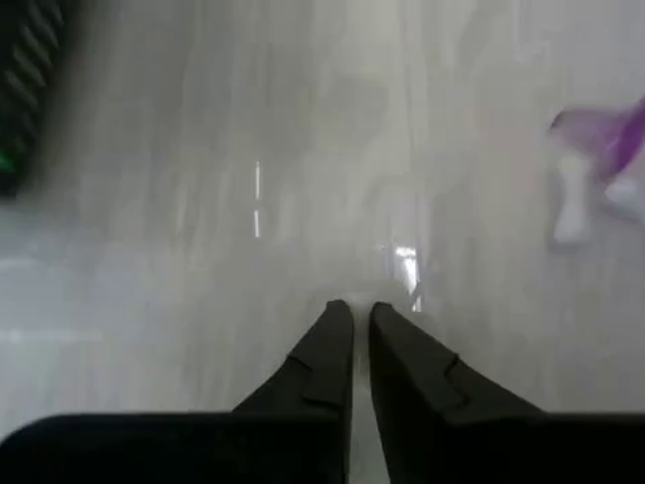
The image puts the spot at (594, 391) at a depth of 10.9 cm.
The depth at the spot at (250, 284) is 11.9 cm.
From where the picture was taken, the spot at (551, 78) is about 12.5 cm away.
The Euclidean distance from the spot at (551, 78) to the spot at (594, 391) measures 8.7 cm.
